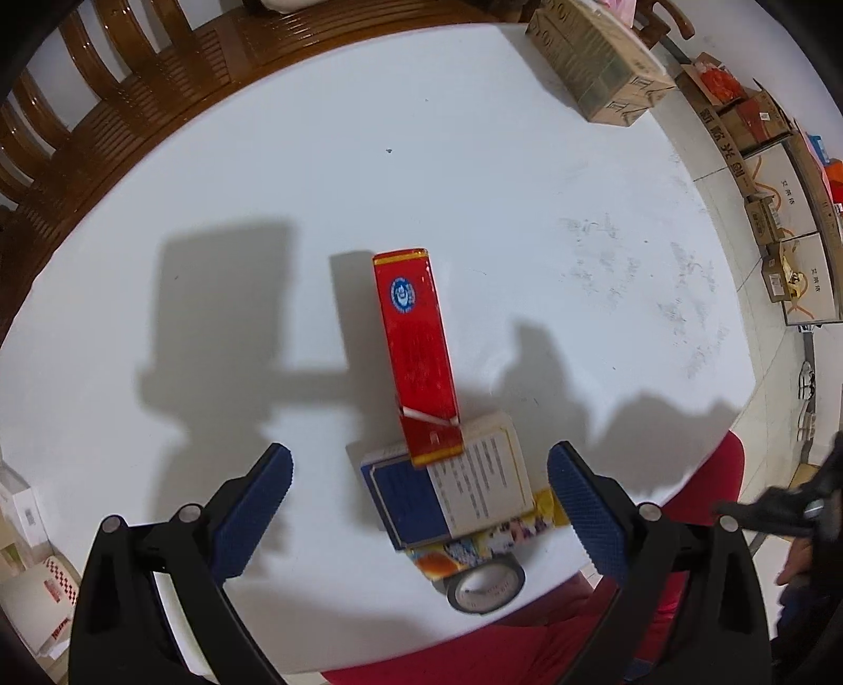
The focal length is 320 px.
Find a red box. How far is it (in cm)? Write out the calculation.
Position in the image: (417, 348)
Endpoints: (399, 250), (438, 462)
Size in pixels = sqrt((438 - 399)^2 + (462 - 250)^2) = 216 px
Real size ≈ 8.7 cm
Distance = focal length * real size / size in pixels = 320 * 8.7 / 216 = 12.9 cm
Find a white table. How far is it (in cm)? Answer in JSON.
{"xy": [264, 174], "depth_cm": 17.0}
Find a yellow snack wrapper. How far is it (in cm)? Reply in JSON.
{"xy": [490, 538], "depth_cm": 15.8}
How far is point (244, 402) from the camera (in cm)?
17.1
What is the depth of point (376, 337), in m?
0.178
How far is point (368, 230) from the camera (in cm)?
17.7
